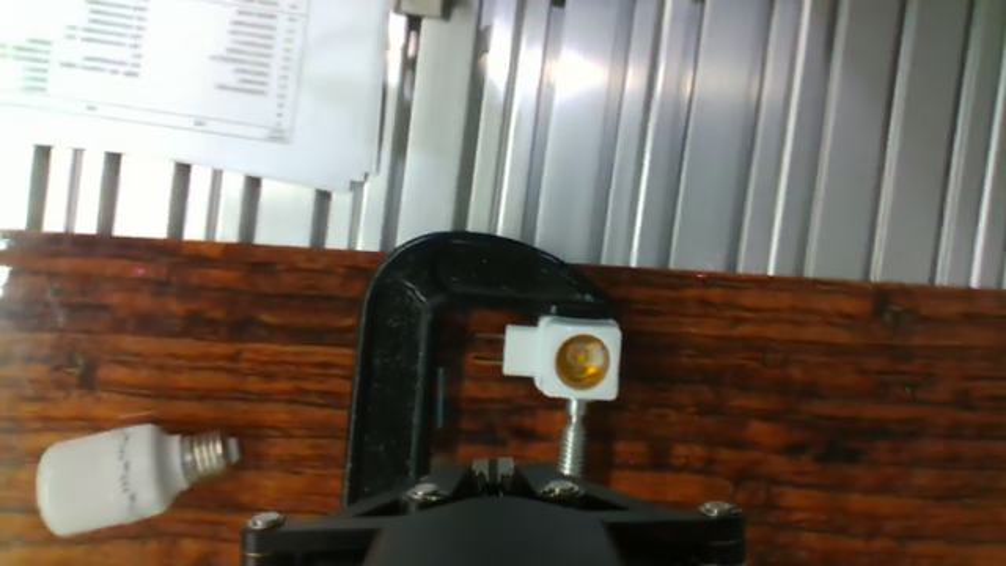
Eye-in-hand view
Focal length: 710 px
The frosted white light bulb — how wide is it in reality, in cm? Number only. Answer: 4.7
I want to know how far the black C-clamp is from the camera. Use cm. Number only. Answer: 39.4
